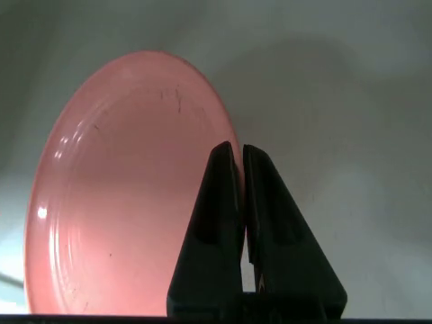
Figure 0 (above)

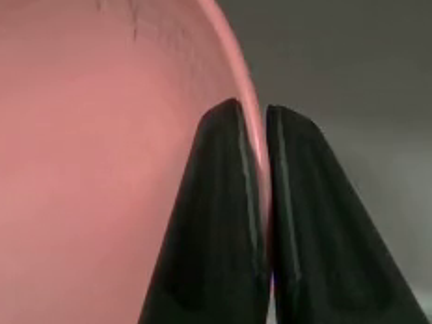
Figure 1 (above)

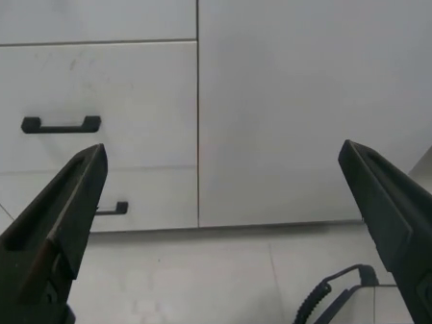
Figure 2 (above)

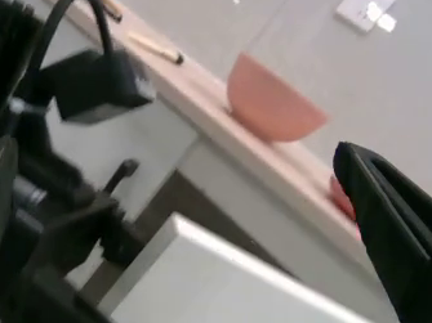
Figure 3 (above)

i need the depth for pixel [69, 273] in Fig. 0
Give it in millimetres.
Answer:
191
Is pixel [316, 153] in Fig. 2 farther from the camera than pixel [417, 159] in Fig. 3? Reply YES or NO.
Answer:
NO
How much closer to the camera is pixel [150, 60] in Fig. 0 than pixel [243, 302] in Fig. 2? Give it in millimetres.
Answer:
522
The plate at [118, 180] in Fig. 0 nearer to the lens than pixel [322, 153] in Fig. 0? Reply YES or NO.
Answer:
YES
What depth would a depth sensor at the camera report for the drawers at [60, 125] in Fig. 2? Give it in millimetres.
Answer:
426
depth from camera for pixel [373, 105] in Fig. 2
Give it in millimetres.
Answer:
460
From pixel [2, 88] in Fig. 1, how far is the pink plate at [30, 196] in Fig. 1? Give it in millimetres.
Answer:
35
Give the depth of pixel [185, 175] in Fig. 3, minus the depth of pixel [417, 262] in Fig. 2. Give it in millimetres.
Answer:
389
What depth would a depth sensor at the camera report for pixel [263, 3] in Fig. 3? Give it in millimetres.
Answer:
1021
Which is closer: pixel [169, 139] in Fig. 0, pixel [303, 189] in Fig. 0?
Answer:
pixel [169, 139] in Fig. 0
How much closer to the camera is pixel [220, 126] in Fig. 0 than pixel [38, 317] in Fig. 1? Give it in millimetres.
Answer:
36
